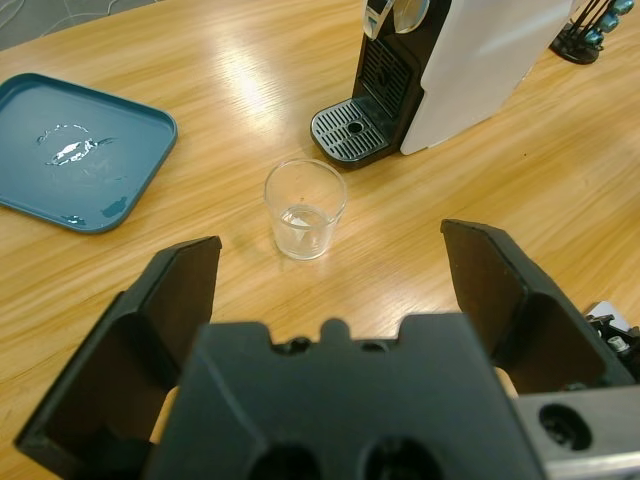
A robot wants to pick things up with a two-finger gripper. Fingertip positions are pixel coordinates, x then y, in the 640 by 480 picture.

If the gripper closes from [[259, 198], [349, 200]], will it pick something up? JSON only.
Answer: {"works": true}

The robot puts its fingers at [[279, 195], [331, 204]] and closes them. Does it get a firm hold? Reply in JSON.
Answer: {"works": false, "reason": "too_narrow"}

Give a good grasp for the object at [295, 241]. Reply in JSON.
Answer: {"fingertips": [[258, 195], [352, 204]]}

